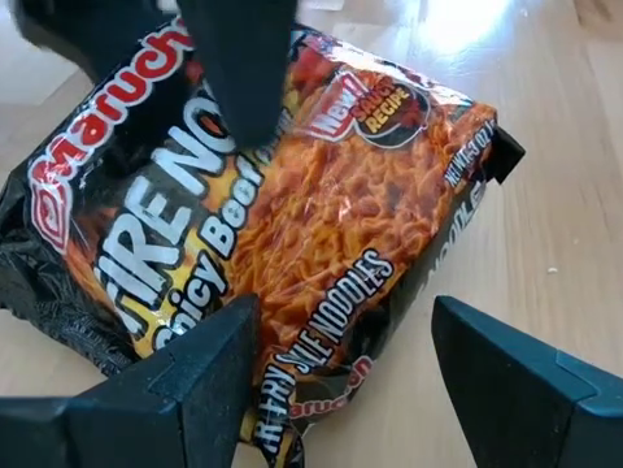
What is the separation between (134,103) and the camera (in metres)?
0.11

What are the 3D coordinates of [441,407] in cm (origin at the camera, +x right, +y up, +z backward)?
(3.7, -4.9, -11.8)

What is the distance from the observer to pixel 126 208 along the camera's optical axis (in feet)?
0.34

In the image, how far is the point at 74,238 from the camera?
106 mm

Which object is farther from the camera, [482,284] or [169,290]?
[482,284]

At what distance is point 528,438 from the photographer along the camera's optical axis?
0.221ft

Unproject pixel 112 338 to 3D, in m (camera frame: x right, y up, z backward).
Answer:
(-0.055, -0.029, -0.114)

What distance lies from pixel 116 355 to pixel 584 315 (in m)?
0.14

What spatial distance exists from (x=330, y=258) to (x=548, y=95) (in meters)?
0.16

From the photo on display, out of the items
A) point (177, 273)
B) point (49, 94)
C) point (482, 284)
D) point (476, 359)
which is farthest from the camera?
point (49, 94)

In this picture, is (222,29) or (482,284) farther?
(482,284)

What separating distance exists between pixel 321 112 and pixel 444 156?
1.37 inches

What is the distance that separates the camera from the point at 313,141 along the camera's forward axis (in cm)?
11.1

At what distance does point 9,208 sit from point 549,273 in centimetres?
17.2

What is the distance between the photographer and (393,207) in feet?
0.34

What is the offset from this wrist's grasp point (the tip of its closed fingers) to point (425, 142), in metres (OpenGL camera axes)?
(0.022, 0.045, -0.003)

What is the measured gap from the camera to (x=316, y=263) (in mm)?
102

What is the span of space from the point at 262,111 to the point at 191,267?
0.140 ft

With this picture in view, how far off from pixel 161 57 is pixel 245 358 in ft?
0.27

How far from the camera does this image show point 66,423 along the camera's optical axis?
35 millimetres

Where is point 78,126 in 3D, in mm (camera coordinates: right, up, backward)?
(-62, 28, -110)

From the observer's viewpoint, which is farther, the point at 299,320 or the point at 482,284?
the point at 482,284

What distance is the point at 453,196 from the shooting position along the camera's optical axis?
4.37 inches

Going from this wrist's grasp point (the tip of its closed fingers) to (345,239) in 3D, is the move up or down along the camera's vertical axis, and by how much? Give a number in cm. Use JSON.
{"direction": "up", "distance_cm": 1.9}

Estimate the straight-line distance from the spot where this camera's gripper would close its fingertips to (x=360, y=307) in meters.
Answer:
0.01

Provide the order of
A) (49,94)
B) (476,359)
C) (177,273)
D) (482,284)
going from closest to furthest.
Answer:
1. (476,359)
2. (177,273)
3. (482,284)
4. (49,94)

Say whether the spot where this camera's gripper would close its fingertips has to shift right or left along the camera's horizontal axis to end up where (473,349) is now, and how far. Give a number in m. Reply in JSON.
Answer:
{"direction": "right", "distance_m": 0.024}
